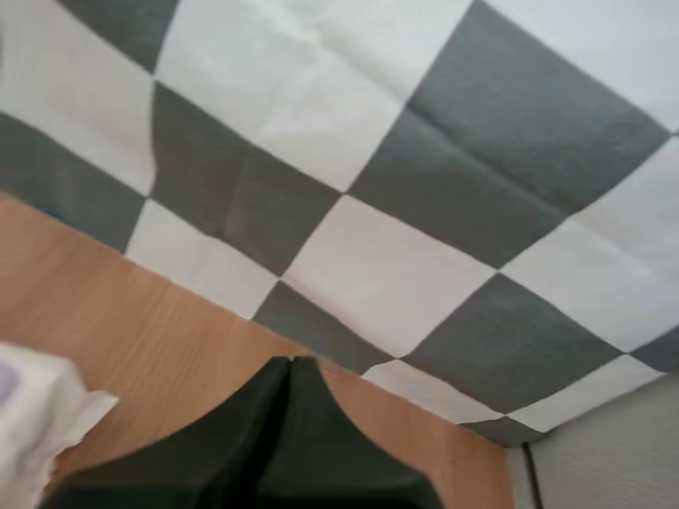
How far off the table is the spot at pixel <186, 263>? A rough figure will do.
36 mm
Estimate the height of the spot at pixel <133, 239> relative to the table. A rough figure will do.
30 mm
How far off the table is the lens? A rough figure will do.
395 mm
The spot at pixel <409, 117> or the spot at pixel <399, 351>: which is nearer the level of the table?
the spot at pixel <399, 351>
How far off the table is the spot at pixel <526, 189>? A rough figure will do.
316 mm
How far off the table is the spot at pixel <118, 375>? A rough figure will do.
0 mm
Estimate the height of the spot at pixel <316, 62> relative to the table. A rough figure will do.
304 mm
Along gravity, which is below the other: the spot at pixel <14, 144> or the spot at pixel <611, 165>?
the spot at pixel <14, 144>
